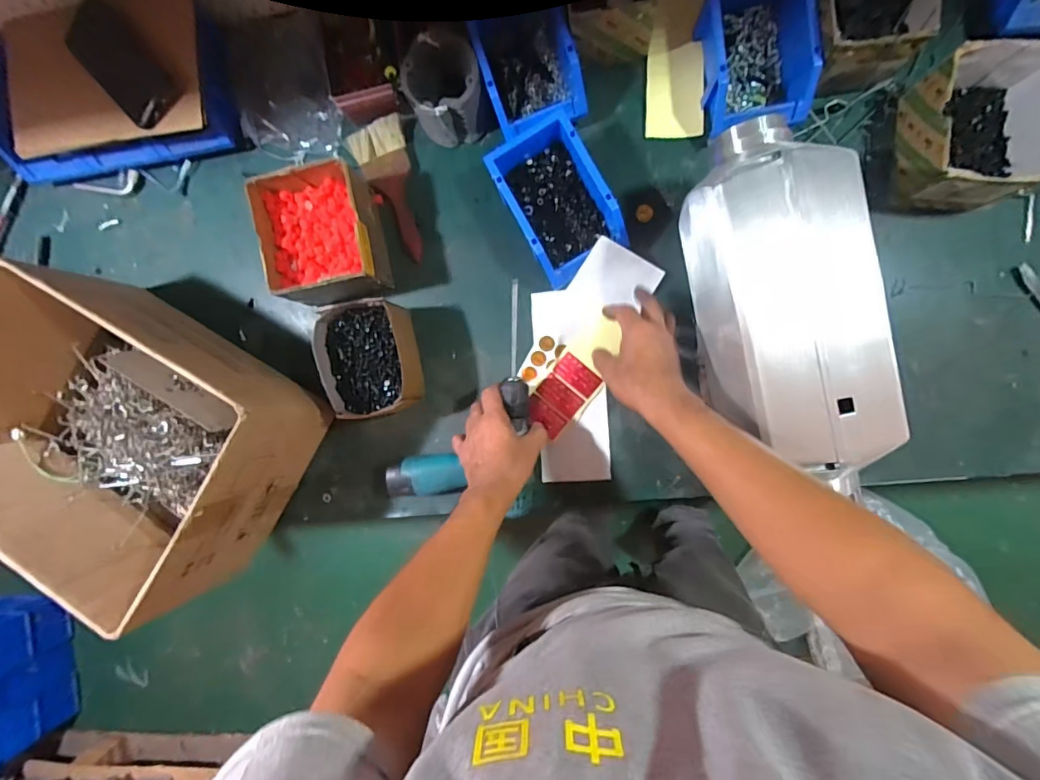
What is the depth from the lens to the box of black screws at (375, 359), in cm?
64.1
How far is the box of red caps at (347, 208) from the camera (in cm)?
63.3
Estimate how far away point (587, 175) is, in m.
0.576
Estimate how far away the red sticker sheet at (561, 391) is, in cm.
65.1
